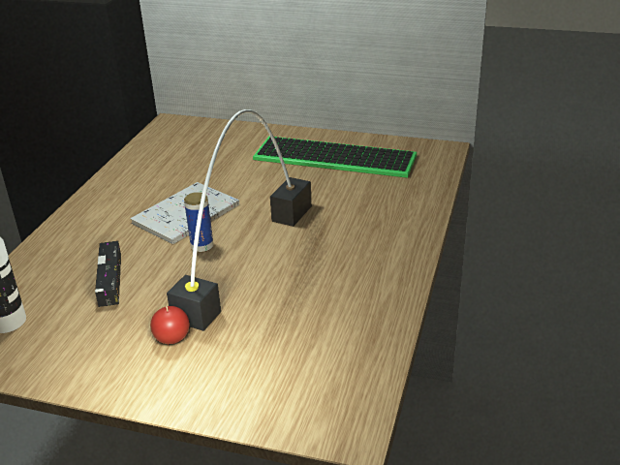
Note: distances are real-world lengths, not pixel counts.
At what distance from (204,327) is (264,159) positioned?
2.350ft

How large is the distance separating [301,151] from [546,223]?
1771mm

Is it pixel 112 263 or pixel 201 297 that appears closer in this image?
pixel 201 297

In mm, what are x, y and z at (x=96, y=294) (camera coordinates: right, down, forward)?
(-442, 129, 1598)

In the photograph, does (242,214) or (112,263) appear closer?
(112,263)

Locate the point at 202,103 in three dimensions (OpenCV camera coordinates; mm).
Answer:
(-328, -396, 2369)

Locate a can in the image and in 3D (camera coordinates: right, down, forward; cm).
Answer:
[192, 218], at (-26.2, -3.1, 171.9)

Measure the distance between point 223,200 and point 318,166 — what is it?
0.300m

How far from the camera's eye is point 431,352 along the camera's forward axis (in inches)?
104.05

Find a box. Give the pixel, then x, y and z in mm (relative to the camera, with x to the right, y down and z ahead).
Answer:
(108, 274), at (-427, 90, 1642)

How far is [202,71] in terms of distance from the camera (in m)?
2.309

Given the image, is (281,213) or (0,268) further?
(281,213)

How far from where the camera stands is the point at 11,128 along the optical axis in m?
2.822

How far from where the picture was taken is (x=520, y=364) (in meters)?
2.751

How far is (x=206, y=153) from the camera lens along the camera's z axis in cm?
218.8

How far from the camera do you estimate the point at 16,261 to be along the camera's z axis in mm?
1769

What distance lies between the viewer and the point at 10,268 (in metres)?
1.516

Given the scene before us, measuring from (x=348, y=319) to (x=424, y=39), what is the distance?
2.916 ft

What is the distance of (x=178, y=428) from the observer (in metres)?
1.325
